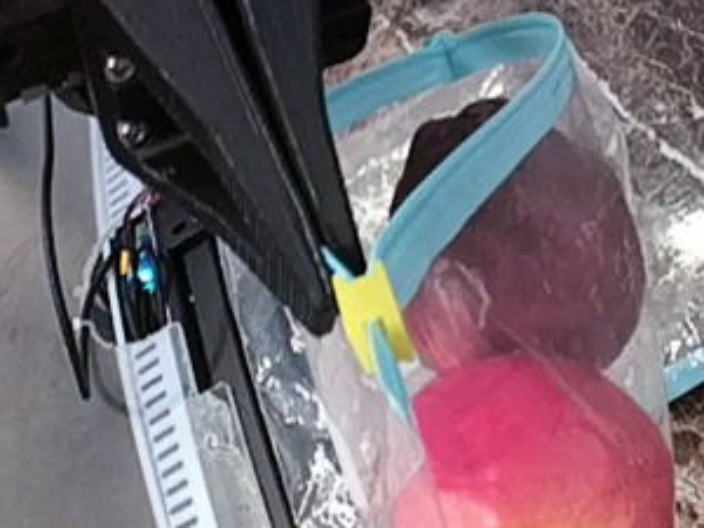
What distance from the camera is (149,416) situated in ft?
1.462

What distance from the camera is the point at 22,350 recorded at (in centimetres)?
52.4

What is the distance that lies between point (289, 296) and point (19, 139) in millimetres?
571

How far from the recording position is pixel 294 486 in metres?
0.382

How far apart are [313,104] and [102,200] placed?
44.1 centimetres

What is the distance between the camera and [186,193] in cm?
16.1

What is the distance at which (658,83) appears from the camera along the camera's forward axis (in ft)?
1.214

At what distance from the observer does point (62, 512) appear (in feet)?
1.481

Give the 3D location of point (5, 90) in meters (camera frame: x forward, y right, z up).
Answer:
(0.168, -0.079, 0.037)

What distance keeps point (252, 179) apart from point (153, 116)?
1.79 inches

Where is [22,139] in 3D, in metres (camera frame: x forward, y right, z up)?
(0.631, -0.277, 0.096)

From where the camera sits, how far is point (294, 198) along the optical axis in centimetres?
13.2

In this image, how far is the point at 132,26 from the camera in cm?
13.0

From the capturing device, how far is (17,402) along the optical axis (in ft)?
1.665

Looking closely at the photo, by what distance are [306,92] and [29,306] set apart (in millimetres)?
464

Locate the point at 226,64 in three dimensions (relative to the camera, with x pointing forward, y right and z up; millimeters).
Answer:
(131, -21, 33)

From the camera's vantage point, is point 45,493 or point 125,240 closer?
point 45,493

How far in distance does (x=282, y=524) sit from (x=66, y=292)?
237mm

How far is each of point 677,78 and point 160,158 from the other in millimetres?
291
